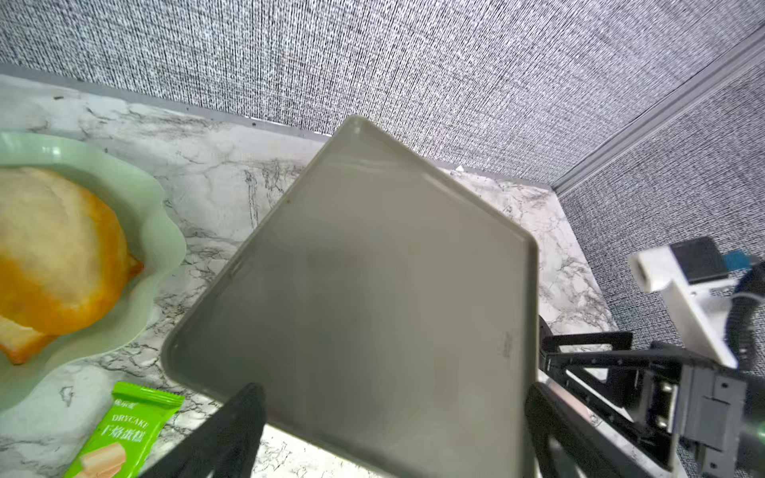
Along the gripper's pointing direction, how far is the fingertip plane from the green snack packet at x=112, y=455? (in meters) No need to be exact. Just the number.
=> 0.06
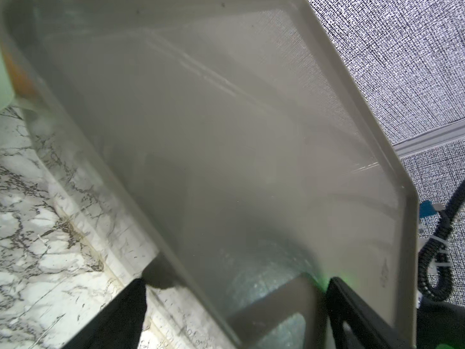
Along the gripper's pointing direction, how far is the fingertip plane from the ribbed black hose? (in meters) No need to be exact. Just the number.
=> 0.05
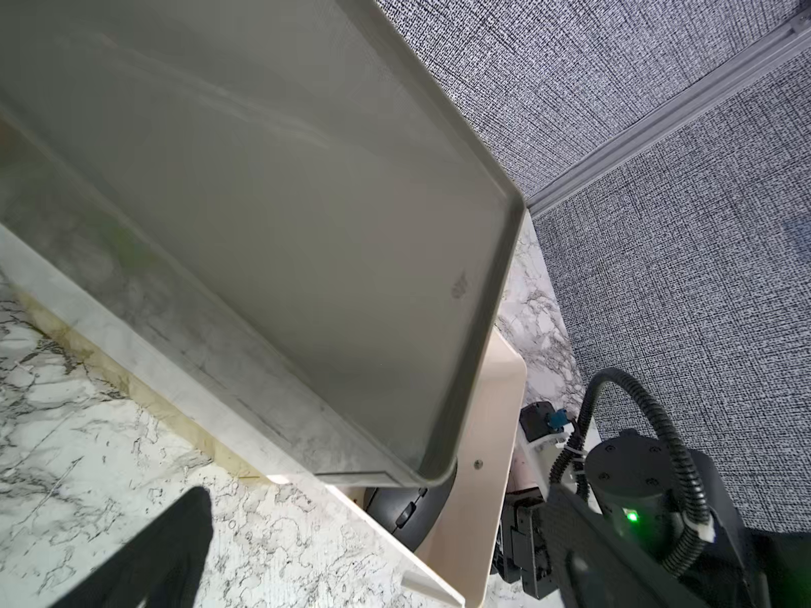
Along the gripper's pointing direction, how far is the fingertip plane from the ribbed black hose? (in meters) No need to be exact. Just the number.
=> 0.05
